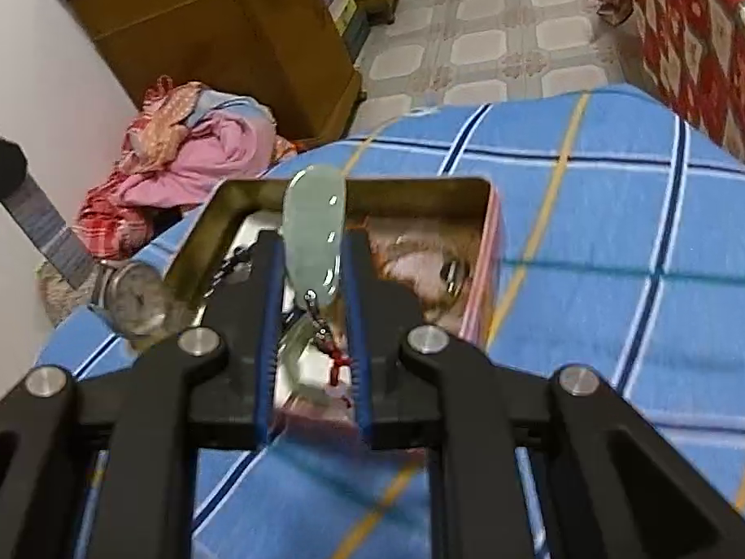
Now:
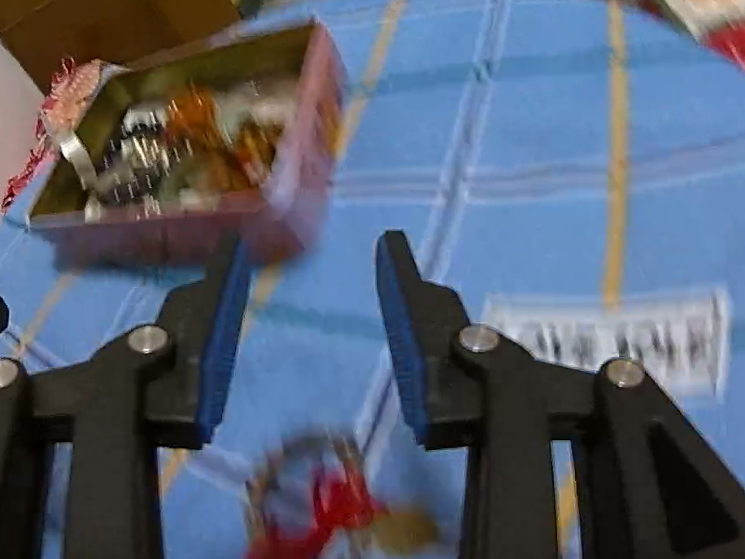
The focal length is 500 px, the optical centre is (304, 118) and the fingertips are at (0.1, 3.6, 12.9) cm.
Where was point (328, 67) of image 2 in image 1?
[494, 240]
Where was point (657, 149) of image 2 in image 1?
out of view
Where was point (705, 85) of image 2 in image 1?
out of view
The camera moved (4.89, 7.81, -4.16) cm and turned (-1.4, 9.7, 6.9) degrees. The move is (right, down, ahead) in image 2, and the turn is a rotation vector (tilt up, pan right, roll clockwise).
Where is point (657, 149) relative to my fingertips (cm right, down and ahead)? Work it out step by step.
In image 1: out of view, so can't triangulate
Depth ≈ 17.9 cm
Right of the camera ≈ 15.5 cm
Down from the camera ≈ 1.4 cm
From the fingertips = (right, down, depth) - fingertips = (15.5, 1.4, 17.9) - (0.1, 3.6, 12.9) = (15.4, -2.2, 5.0) cm
Between the fingers? no
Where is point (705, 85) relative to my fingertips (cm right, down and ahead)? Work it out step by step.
In image 1: out of view, so can't triangulate
Depth ≈ 18.3 cm
Right of the camera ≈ 19.4 cm
Down from the camera ≈ -1.6 cm
From the fingertips = (right, down, depth) - fingertips = (19.4, -1.6, 18.3) - (0.1, 3.6, 12.9) = (19.3, -5.2, 5.4) cm
Between the fingers? no
